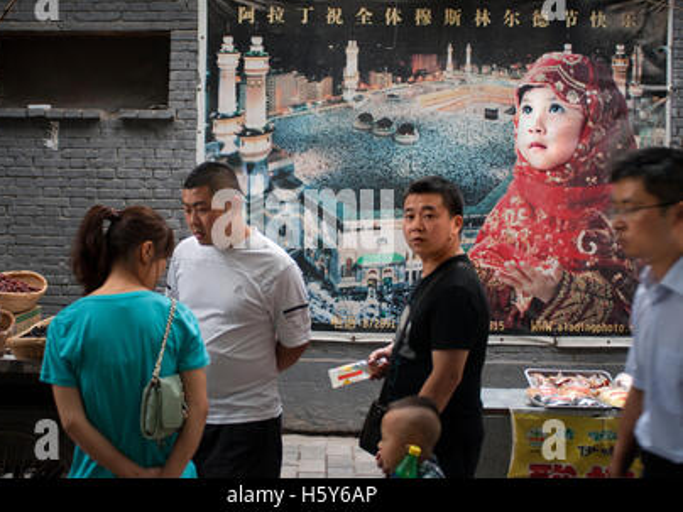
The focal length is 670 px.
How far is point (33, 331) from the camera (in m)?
4.24
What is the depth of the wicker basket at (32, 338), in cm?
401.6
